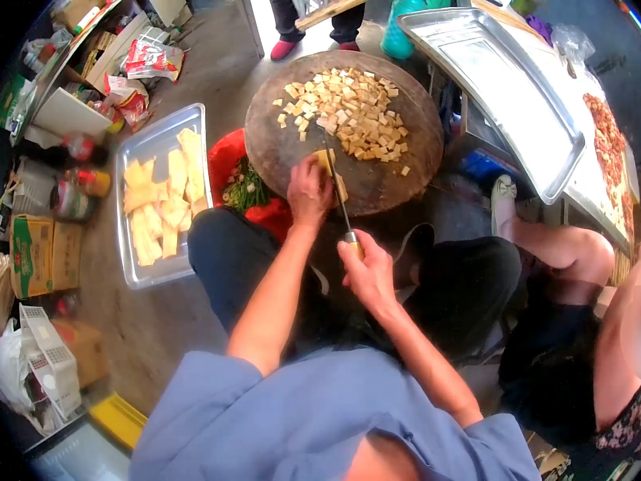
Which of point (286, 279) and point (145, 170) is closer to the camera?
point (286, 279)

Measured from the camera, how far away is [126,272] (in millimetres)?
507

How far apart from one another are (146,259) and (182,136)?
1.085 ft

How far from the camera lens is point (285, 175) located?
0.50m

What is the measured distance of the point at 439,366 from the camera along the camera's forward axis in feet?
0.97

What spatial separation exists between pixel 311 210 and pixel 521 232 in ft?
2.11

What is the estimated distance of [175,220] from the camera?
0.50 meters

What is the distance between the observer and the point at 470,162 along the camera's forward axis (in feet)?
2.40

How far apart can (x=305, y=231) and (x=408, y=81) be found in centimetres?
48.2

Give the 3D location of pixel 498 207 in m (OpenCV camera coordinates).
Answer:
(0.574, -0.113, 0.638)

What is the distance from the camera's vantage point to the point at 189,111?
54.9 centimetres

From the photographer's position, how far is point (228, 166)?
65.4 centimetres

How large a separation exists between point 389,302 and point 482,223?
71.7 centimetres

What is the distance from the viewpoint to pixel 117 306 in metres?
0.80

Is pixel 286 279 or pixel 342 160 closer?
pixel 286 279

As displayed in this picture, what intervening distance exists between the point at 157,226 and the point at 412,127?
25.98 inches

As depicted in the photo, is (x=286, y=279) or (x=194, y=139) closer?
(x=286, y=279)

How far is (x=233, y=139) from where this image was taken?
58.7 centimetres

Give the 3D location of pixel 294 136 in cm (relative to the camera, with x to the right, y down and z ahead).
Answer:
(-5.9, -22.5, 50.0)

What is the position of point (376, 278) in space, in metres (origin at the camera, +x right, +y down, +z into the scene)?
(0.080, 0.055, 0.341)

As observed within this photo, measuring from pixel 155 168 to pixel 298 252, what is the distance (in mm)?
475
